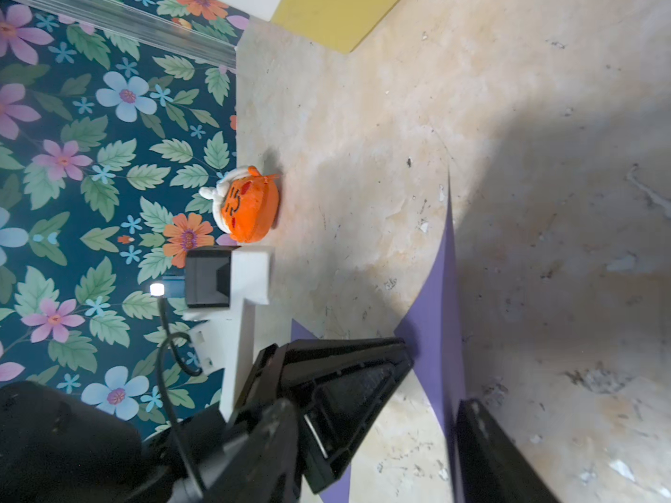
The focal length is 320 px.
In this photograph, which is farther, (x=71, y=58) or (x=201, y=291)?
(x=71, y=58)

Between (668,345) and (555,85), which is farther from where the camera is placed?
(555,85)

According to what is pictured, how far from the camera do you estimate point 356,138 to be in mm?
280

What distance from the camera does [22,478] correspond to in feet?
0.436

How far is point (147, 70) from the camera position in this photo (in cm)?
67.4

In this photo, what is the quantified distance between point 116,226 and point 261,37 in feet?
1.377

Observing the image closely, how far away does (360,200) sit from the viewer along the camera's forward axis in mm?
274

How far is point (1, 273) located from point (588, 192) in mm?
770

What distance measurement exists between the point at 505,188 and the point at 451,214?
3.3 centimetres

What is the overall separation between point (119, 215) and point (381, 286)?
59.6 centimetres

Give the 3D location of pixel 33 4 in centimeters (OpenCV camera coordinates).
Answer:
(-52.2, -40.3, 59.3)

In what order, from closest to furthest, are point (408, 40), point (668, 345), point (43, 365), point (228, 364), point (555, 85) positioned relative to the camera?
point (668, 345) → point (555, 85) → point (228, 364) → point (408, 40) → point (43, 365)

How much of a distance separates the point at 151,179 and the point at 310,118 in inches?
17.97

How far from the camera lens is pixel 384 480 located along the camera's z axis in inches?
9.71

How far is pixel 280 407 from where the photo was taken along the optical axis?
9.3cm

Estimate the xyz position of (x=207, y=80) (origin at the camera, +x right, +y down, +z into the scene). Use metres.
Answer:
(-0.282, -0.358, 0.727)

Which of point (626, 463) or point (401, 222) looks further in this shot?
point (401, 222)

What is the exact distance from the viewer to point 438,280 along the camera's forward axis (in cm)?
19.8

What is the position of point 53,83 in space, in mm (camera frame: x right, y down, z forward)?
(-495, -278, 603)

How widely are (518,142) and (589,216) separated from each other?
0.049 meters

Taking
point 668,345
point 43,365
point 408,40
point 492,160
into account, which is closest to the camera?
point 668,345

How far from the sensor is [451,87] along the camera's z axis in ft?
0.619

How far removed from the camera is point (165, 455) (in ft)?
0.604
